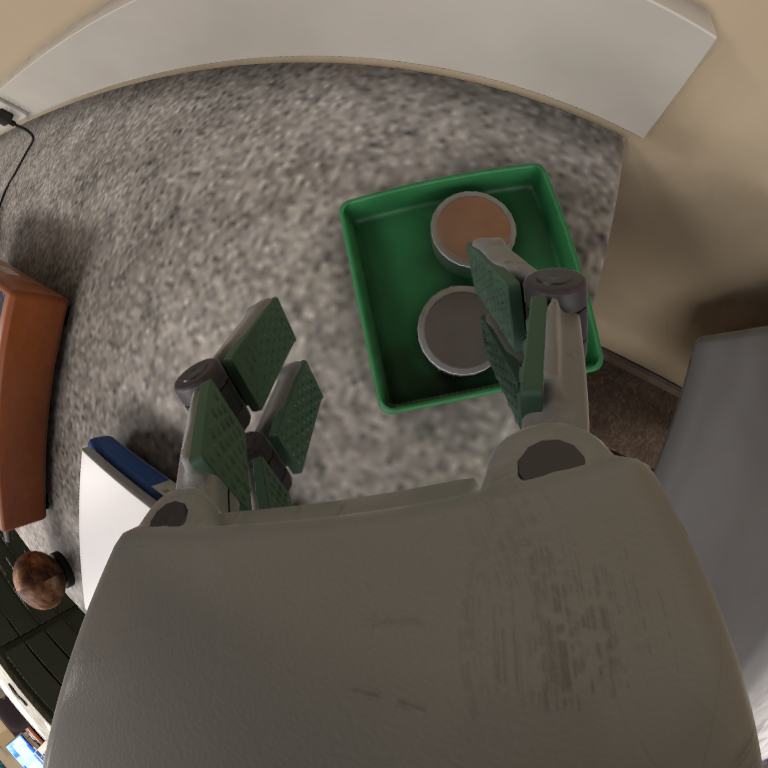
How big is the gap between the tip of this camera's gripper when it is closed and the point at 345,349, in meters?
0.120

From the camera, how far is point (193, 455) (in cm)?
6.2

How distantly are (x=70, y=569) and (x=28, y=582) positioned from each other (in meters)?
0.076

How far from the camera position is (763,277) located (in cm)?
23.6

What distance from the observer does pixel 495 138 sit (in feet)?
0.729

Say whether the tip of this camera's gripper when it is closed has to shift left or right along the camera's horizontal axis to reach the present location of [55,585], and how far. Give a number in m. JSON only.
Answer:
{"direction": "left", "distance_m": 0.427}

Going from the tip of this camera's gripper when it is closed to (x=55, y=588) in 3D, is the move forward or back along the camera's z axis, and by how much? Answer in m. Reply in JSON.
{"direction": "forward", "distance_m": 0.145}

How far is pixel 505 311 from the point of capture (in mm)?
88

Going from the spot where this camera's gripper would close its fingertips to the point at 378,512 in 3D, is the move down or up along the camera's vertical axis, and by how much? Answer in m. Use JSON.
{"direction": "down", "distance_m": 0.029}

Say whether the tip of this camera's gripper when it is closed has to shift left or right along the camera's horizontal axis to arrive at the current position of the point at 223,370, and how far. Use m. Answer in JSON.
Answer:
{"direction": "left", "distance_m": 0.047}

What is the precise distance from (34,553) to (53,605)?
0.074 metres

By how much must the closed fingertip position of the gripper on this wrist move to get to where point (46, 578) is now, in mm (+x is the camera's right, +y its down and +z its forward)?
(-432, 263, 138)

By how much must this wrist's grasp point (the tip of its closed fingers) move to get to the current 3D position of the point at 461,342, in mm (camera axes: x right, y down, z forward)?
(44, -10, 77)

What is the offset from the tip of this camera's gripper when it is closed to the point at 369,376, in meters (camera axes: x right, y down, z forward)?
(-0.011, 0.009, 0.114)

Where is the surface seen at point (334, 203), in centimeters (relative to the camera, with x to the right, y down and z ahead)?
(-3.7, -13.4, 24.4)

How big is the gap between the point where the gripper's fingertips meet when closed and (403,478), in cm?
13.7

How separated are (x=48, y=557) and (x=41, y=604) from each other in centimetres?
6.9

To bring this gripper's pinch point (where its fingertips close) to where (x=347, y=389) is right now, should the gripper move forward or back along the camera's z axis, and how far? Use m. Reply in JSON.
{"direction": "forward", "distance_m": 0.116}

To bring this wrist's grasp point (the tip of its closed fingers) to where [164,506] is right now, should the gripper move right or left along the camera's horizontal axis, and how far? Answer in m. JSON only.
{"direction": "left", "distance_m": 0.037}

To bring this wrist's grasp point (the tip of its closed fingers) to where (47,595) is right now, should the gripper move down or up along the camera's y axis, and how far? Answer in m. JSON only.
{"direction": "down", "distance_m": 0.285}
